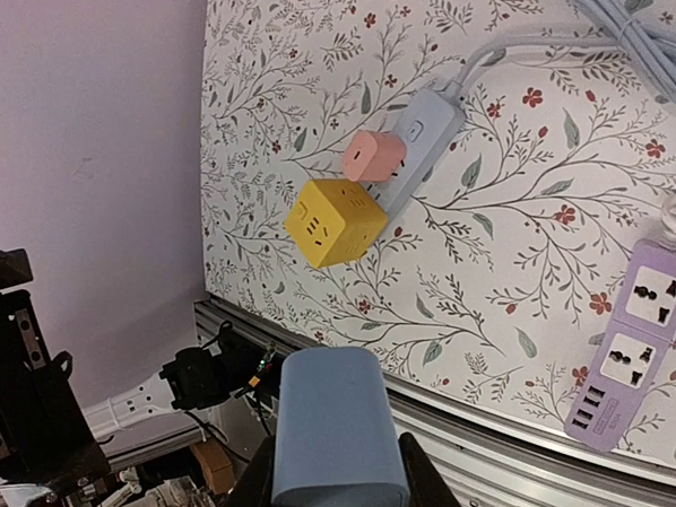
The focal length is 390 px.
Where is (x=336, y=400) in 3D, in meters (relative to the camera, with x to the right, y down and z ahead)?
(0.000, 0.032, 0.080)

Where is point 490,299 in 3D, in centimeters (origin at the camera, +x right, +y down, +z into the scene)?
(13.1, 4.0, 31.5)

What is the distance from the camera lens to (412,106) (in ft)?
1.027

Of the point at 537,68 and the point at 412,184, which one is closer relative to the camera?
the point at 537,68

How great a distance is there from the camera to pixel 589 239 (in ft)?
0.817

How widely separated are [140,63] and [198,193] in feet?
0.916

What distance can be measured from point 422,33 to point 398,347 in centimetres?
31.7

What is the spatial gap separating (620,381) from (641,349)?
0.028m

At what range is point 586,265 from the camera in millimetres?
253

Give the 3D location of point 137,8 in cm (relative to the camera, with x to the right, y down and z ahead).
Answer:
(-37.0, -45.4, 54.7)

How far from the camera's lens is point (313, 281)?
47.6 centimetres

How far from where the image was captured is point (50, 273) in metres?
0.535

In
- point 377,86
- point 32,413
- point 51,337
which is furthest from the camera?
point 51,337

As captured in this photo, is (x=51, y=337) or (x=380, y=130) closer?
(x=380, y=130)

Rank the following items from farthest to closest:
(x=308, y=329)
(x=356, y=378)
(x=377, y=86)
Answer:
(x=308, y=329) > (x=377, y=86) > (x=356, y=378)

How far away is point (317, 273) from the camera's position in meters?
0.467

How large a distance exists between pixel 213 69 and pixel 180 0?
201 mm

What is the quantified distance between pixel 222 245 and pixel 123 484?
1007 mm

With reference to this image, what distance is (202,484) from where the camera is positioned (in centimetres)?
76.6

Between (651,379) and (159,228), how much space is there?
742 mm

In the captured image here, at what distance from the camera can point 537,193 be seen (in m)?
0.274

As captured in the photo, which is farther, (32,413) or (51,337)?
(51,337)

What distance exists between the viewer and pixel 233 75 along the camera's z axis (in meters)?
0.550
